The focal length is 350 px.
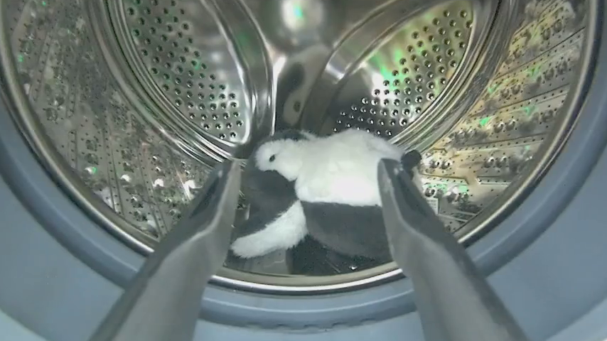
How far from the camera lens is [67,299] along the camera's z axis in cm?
18.7

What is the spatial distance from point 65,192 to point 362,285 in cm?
20.2

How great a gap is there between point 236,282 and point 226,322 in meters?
0.028

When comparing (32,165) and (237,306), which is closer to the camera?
(32,165)

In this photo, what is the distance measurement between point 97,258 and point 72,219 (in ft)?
0.095

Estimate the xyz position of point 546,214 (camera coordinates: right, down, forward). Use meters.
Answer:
(0.127, 0.024, 0.178)

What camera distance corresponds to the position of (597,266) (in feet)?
0.489

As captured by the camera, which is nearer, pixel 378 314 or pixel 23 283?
pixel 23 283

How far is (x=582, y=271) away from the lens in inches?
6.07

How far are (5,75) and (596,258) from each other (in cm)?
30.5

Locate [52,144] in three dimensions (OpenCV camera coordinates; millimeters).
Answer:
(-156, -16, 216)

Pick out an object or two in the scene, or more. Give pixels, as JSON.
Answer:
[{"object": "fluffy black-and-white plush toy", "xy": [332, 176]}, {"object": "big white washing machine", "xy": [176, 58]}]

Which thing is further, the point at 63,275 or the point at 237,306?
the point at 237,306

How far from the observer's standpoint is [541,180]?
184 millimetres

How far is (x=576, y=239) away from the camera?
0.159 meters

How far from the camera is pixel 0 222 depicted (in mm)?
172

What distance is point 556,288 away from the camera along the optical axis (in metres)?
0.162

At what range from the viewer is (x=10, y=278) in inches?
6.55
